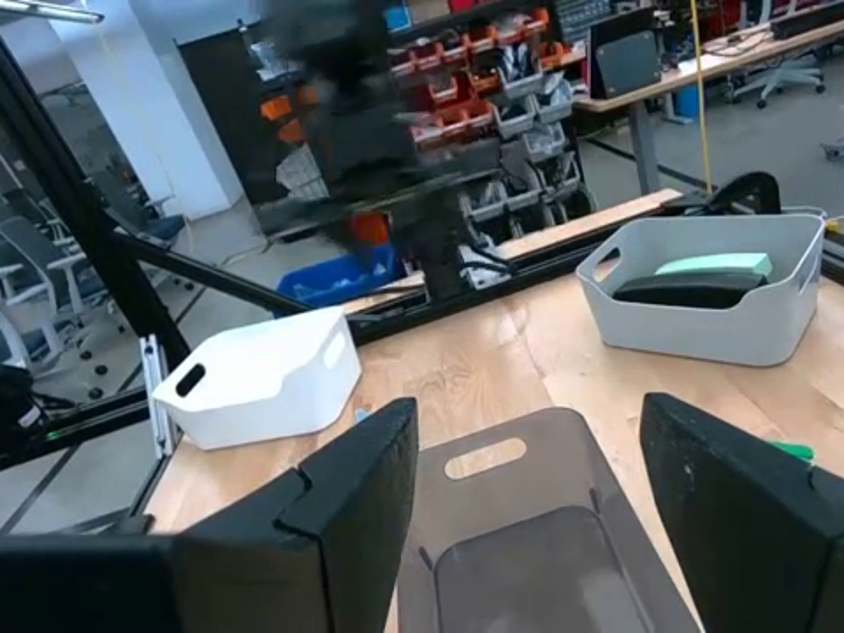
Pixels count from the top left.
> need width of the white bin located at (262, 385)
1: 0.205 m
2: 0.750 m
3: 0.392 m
1
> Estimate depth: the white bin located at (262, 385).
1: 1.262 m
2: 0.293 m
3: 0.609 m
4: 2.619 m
3
